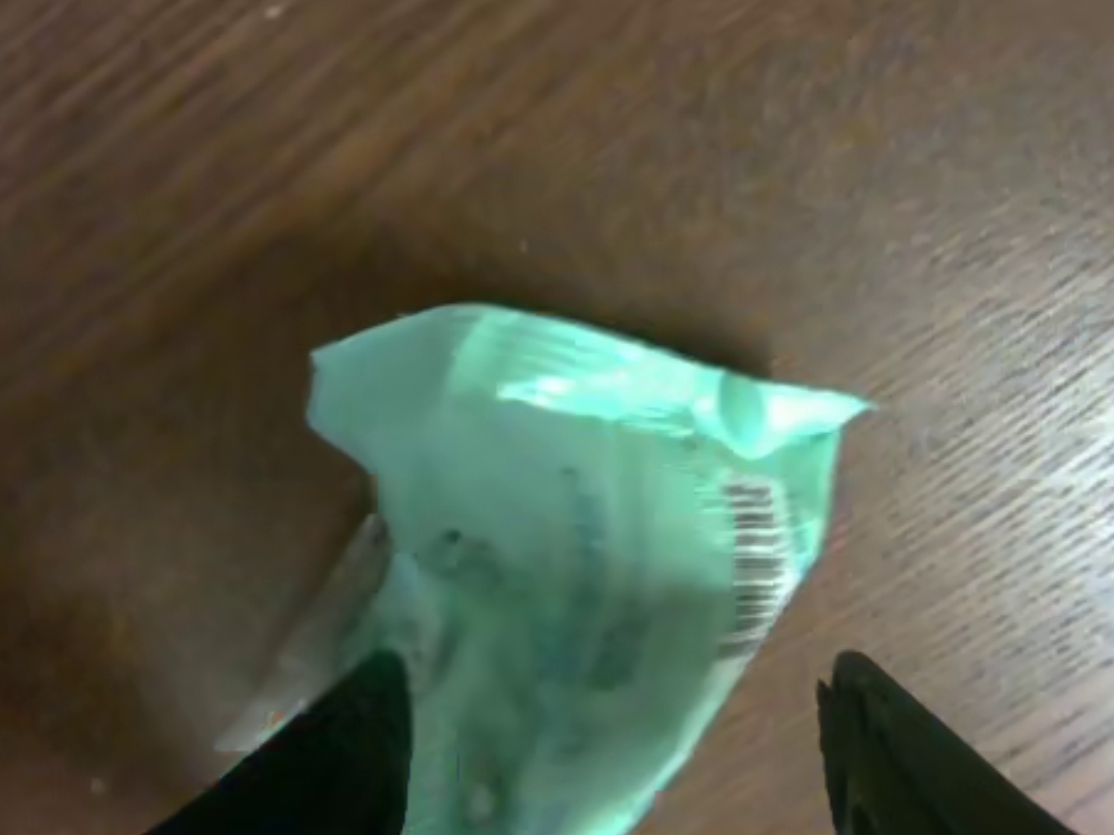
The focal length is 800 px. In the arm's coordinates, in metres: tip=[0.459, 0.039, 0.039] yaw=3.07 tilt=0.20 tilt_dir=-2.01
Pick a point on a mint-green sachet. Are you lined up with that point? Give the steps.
Mint-green sachet: at (601, 470)
Where the gripper would land: (594, 594)
Error right in the image ≈ 0.002 m
Error up in the image ≈ 0.018 m
Image right, in the arm's axes = (cos(yaw), sin(yaw)) = (cos(3.07), sin(3.07)) = (-0.997, 0.072)
Image up, in the arm's axes = (-sin(yaw), cos(yaw)) = (-0.072, -0.997)
Move = error right × image right + error up × image up = 0.002 × (-0.997, 0.072) + 0.018 × (-0.072, -0.997) = (-0.003, -0.018) m
Goal = tip + move = (0.459, 0.039) + (-0.003, -0.018) = (0.456, 0.021) m
Length of the move = √((-0.003)² + (-0.018)²) = 0.018 m
Lined up (within 0.02 m)? 0.018 < 0.02, so yes
